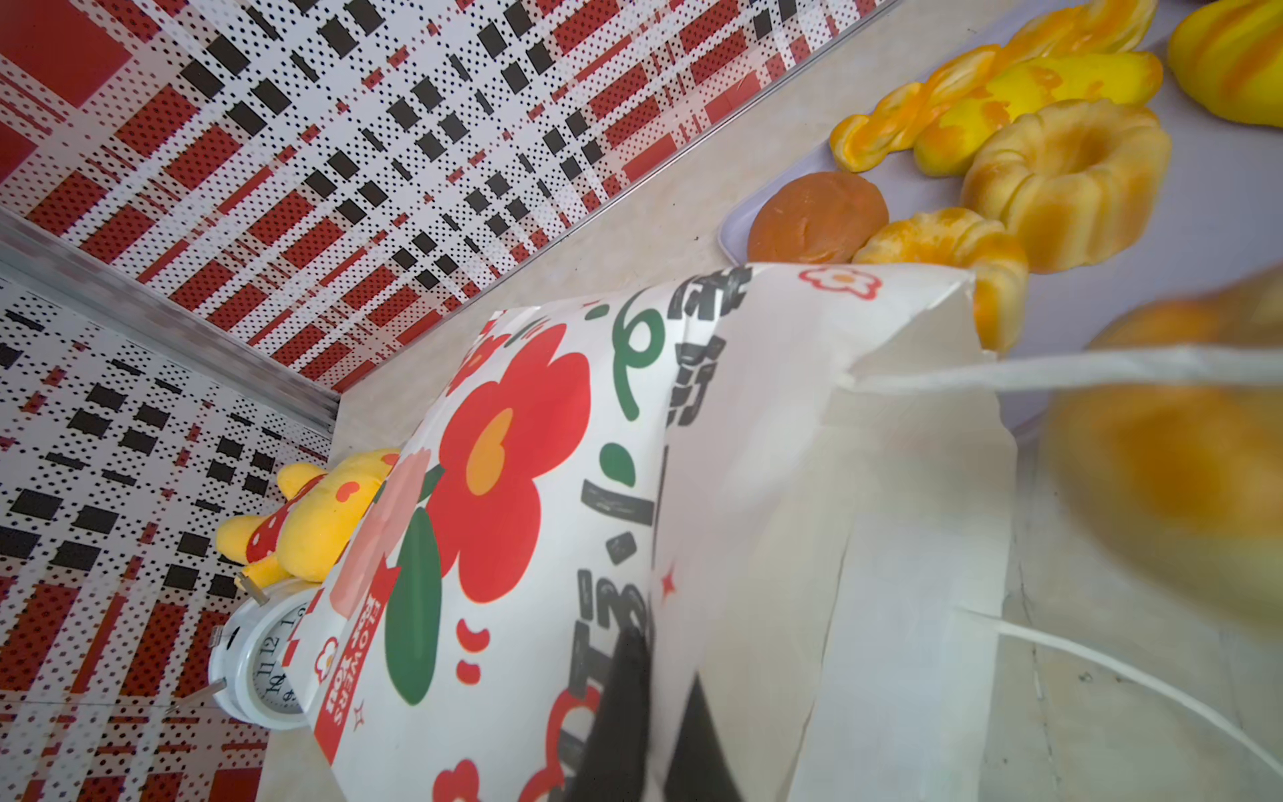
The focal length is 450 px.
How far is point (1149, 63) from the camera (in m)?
0.264
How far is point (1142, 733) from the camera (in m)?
0.163
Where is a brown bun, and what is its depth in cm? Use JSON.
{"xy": [817, 221], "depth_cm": 28.9}
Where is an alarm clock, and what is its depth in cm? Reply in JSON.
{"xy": [256, 697], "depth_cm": 27.5}
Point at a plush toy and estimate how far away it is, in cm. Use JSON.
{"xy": [287, 544], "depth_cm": 31.6}
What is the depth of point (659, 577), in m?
0.097
